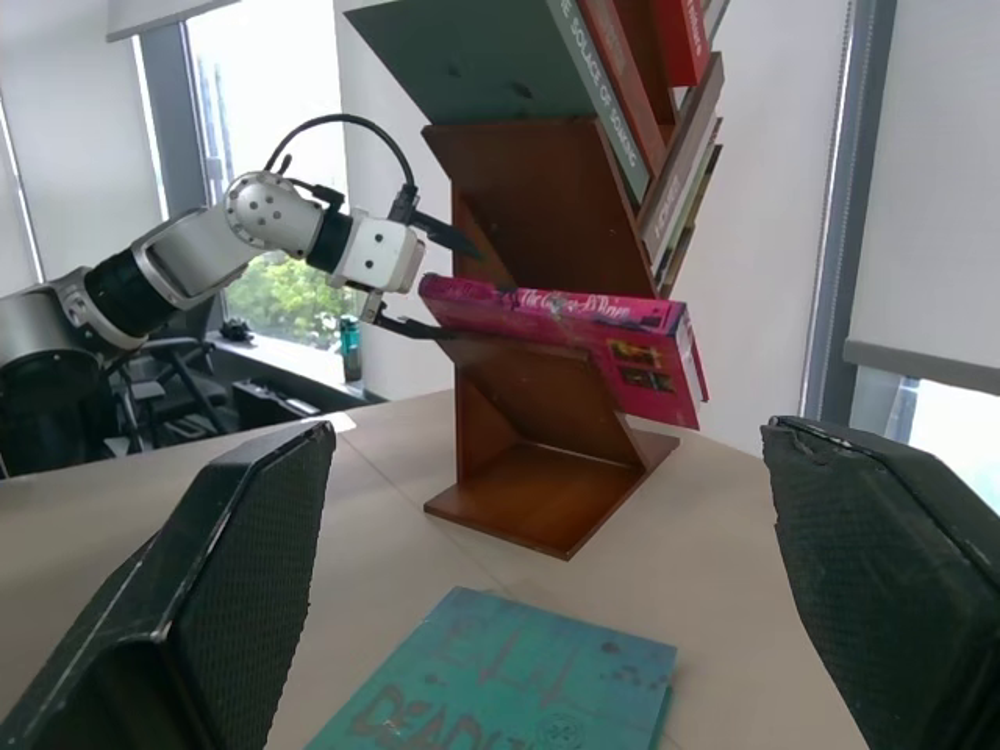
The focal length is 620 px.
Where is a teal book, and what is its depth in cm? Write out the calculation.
Pixel: (494, 672)
Edges: (380, 668), (674, 668)
Span in the image = 674 − 380 = 294 px
Actual span ≈ 17.4 cm
Depth = focal length × actual span ÷ span in the image = 620 × 17.4 ÷ 294 = 36.7 cm
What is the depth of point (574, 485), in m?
0.613
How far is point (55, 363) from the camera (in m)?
0.458
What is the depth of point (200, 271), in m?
0.449
